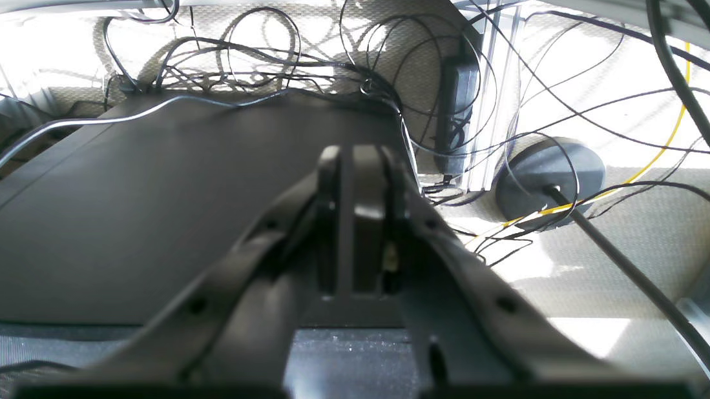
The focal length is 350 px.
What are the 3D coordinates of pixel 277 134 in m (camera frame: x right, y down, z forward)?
(-0.112, -0.094, 0.502)

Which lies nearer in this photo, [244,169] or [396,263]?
[396,263]

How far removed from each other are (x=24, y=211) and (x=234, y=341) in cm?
40.7

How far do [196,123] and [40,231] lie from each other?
0.826 feet

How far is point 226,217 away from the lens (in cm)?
34.5

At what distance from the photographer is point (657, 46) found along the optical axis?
8.76 inches

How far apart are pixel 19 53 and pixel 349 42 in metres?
0.568

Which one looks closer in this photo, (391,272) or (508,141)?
(391,272)

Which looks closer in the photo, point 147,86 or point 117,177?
point 117,177

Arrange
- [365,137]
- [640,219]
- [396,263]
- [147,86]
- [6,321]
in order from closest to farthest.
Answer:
[396,263] < [6,321] < [365,137] < [147,86] < [640,219]

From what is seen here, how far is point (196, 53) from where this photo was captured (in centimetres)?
61.8

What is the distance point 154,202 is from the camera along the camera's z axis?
35.9 cm

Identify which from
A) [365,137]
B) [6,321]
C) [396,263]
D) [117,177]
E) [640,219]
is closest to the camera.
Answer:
[396,263]

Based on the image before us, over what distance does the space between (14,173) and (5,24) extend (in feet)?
1.141

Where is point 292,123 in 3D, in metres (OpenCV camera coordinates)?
(-0.095, -0.117, 0.534)

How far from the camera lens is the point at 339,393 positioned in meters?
0.294

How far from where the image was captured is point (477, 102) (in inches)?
23.96

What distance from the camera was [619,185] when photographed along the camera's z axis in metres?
0.785

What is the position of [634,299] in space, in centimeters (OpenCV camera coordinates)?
(82.4, 29.6, 103.0)

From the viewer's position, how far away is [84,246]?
0.303m

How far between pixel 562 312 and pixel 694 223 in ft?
1.364

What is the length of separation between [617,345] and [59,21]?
167.8 centimetres

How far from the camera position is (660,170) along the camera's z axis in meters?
0.771
